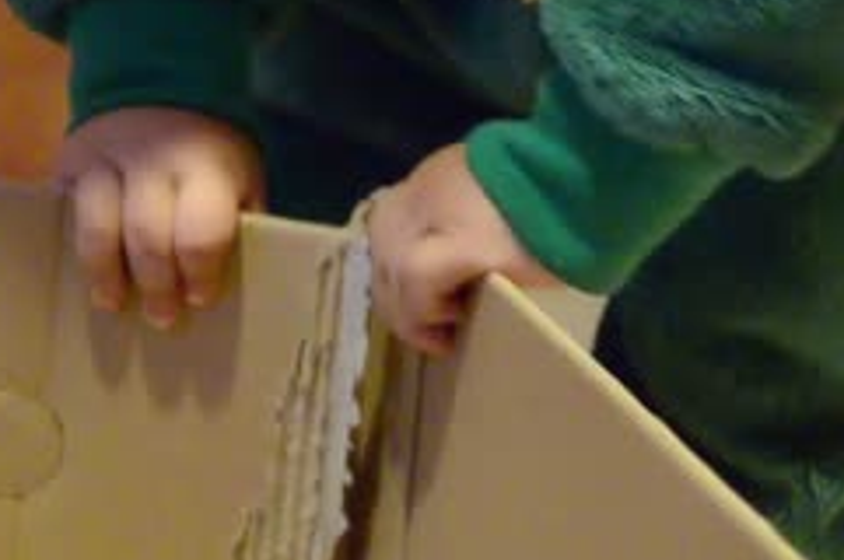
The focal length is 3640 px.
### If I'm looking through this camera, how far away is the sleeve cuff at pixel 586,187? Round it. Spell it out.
One hundred one centimetres.

